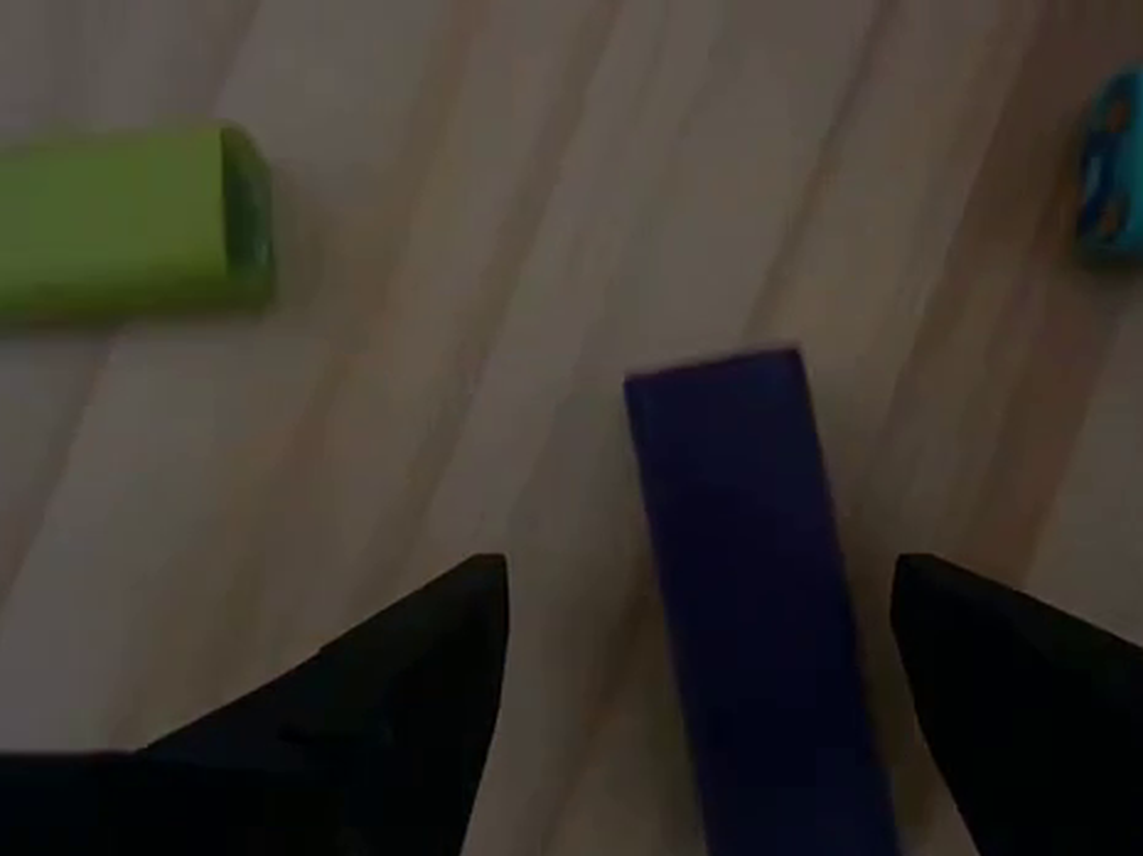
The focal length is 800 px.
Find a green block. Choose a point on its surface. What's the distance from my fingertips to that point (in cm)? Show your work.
Where the fingertips would meet: pixel (698, 589), depth ~ 11.0 cm
Green block: pixel (97, 229), depth ~ 10.7 cm
Forward = object depth - fingertip depth = 10.7 - 11.0 = -0.3 cm
Right of the fingertips ~ -8.2 cm
Down from the fingertips ~ -4.9 cm
Straight-line distance = sqrt(forward**2 + right**2 + down**2) = sqrt((-0.3)**2 + (-8.2)**2 + (-4.9)**2) = 9.6 cm
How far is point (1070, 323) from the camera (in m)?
0.11
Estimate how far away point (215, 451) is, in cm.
11.7
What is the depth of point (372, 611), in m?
0.11
